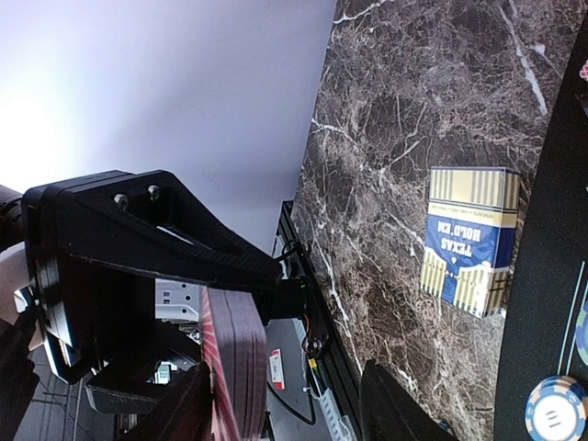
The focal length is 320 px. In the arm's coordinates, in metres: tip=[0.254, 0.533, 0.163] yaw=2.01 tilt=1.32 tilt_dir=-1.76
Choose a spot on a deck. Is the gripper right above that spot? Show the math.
Deck: at (234, 367)
Spot straight below the gripper: (530, 322)
Offset right in the picture ~ 0.010 m (as if seen from straight overhead; perspective puts the point's pixel left of the landing spot)
Offset up in the picture ~ 0.009 m (as if seen from straight overhead; perspective puts the point's pixel below the landing spot)
Picture right, in the arm's axes = (cos(yaw), sin(yaw)) = (cos(2.01), sin(2.01)) = (-0.425, 0.905)
Picture up, in the arm's axes = (-sin(yaw), cos(yaw)) = (-0.905, -0.425)
Move = offset right * picture right + offset up * picture up = 0.010 * (-0.425, 0.905) + 0.009 * (-0.905, -0.425) = (-0.012, 0.005) m
New position = tip + move = (0.254, 0.533) + (-0.012, 0.005) = (0.242, 0.538) m
Distance to move = sqrt((-0.012)**2 + 0.005**2) = 0.013 m
Lined up (within 0.02 m)? 0.013 < 0.02, so yes
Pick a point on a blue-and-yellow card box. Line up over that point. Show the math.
Blue-and-yellow card box: at (469, 239)
Spot straight below the gripper: (530, 322)
Offset right in the picture ~ -0.034 m
Offset up in the picture ~ 0.052 m
Picture right, in the arm's axes = (cos(yaw), sin(yaw)) = (cos(2.01), sin(2.01)) = (-0.425, 0.905)
Picture up, in the arm's axes = (-sin(yaw), cos(yaw)) = (-0.905, -0.425)
Move = offset right * picture right + offset up * picture up = -0.034 * (-0.425, 0.905) + 0.052 * (-0.905, -0.425) = (-0.033, -0.053) m
New position = tip + move = (0.254, 0.533) + (-0.033, -0.053) = (0.221, 0.480) m
Distance to move = sqrt((-0.033)**2 + (-0.053)**2) = 0.062 m
Already lined up (within 0.02 m)? 0.062 >= 0.02, so no
